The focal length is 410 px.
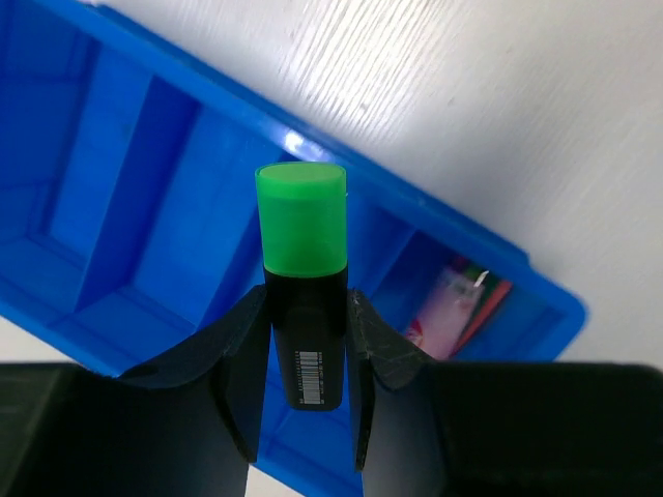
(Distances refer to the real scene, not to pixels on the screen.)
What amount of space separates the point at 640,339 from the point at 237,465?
0.980ft

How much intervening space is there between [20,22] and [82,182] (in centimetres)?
11.2

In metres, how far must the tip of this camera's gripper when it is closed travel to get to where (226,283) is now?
0.156

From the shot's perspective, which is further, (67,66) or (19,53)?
(67,66)

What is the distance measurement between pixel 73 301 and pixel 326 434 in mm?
206

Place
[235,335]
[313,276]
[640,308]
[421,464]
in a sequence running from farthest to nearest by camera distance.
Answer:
[640,308], [313,276], [235,335], [421,464]

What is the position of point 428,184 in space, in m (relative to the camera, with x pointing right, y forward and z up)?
(0.069, 0.268, 0.045)

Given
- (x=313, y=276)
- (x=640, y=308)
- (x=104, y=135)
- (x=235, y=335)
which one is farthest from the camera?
(x=104, y=135)

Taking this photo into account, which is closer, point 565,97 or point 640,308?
point 565,97

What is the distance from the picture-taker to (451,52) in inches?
9.51

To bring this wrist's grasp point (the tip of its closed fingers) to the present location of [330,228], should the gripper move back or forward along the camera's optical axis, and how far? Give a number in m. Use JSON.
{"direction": "back", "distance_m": 0.029}

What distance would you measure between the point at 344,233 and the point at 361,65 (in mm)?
168

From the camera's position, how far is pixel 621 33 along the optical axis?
0.223 meters

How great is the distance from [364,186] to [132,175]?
171 millimetres

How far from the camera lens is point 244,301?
0.410 feet

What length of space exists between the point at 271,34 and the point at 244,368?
0.760 ft

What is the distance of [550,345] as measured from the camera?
19.8 centimetres

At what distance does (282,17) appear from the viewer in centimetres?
25.3

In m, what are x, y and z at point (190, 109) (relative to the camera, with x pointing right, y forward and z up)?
(-0.091, 0.277, 0.098)

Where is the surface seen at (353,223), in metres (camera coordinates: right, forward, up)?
(0.021, 0.282, 0.020)

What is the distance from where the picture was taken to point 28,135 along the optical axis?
0.282 meters

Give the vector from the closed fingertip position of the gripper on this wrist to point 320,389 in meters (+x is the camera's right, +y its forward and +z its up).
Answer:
(0.004, 0.006, -0.036)

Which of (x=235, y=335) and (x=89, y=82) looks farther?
(x=89, y=82)

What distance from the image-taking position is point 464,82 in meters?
0.245

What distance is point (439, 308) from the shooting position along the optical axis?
0.812 feet

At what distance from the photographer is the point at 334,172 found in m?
0.120

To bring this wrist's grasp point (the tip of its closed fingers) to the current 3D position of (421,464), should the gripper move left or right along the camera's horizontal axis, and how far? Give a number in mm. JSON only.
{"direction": "right", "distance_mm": 16}
